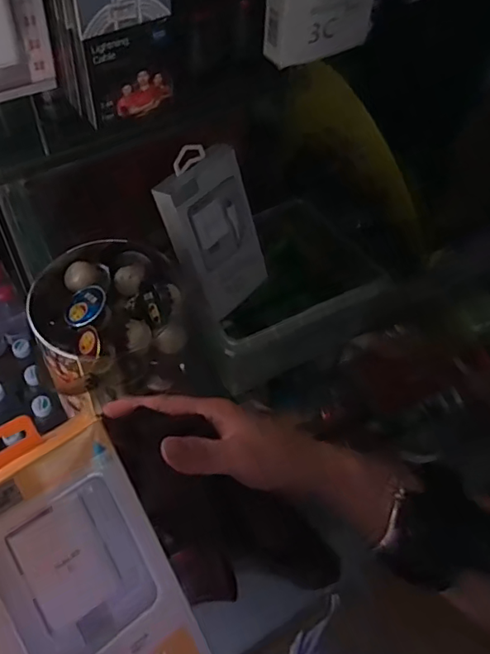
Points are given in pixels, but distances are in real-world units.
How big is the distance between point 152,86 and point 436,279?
17.02 inches

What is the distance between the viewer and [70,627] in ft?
0.962

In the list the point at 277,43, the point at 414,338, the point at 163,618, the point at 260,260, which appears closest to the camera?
the point at 163,618

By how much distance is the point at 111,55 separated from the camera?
346 mm

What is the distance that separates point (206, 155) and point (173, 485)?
31.4 centimetres

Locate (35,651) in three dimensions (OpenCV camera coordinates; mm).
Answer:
(-110, 164, 278)

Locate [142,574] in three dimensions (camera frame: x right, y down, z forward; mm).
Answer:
(-61, 138, 315)

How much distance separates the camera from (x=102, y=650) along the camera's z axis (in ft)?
0.973

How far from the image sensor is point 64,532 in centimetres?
29.3

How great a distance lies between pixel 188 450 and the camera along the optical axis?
0.339 meters

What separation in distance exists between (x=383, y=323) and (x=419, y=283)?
0.095 m

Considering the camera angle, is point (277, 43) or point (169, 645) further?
point (277, 43)

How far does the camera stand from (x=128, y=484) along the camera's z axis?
1.009 ft

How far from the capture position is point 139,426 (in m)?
0.379

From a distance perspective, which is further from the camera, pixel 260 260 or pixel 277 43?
pixel 260 260

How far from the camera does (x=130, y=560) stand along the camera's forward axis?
0.312m

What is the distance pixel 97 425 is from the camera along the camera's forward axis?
0.300 meters

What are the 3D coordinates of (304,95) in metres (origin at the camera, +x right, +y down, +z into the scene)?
(0.074, -0.308, 0.699)

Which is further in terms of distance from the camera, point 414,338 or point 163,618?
point 414,338

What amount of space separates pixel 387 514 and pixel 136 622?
171mm

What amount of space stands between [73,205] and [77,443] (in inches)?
20.44

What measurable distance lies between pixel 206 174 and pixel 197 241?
0.228 ft

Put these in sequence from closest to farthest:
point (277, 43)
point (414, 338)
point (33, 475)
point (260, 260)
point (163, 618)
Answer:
point (33, 475), point (163, 618), point (277, 43), point (260, 260), point (414, 338)
